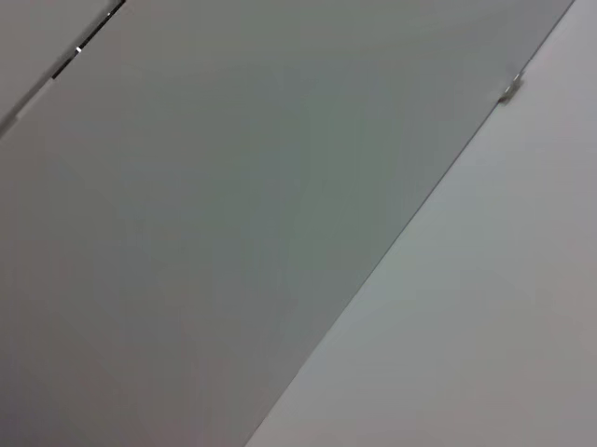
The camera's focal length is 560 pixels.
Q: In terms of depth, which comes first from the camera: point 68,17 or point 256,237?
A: point 68,17
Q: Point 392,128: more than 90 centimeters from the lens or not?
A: no
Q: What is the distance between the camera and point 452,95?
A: 68.6 centimeters
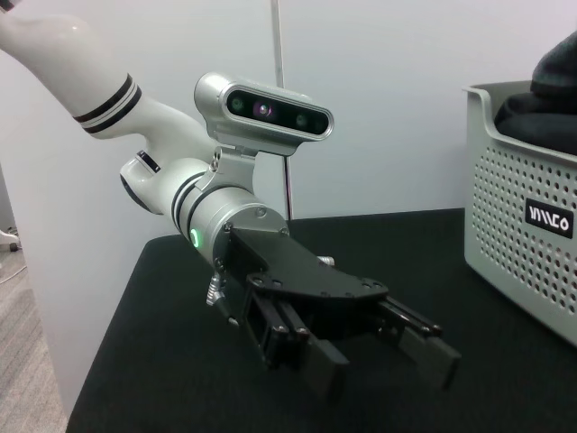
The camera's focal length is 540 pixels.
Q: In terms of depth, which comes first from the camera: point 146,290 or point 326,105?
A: point 146,290
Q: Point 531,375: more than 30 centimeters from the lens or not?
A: yes
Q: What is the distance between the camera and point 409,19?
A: 70.1 centimeters
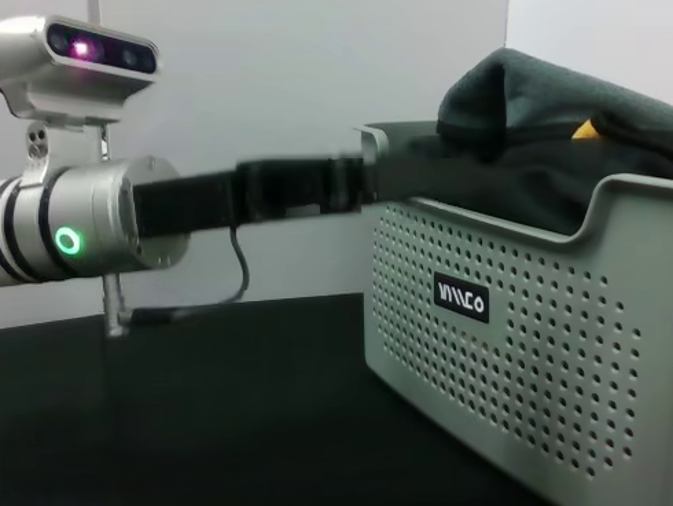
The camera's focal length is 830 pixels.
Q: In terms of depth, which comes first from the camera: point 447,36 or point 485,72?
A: point 485,72
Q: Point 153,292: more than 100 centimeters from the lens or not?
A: no
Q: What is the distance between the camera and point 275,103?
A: 78.1 centimeters
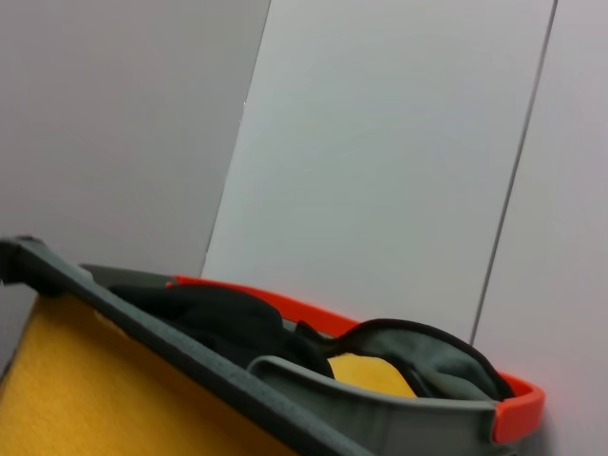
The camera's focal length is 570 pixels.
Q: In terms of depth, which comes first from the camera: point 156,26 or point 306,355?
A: point 306,355
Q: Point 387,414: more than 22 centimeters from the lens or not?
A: yes
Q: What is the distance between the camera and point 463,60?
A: 57.6 centimeters
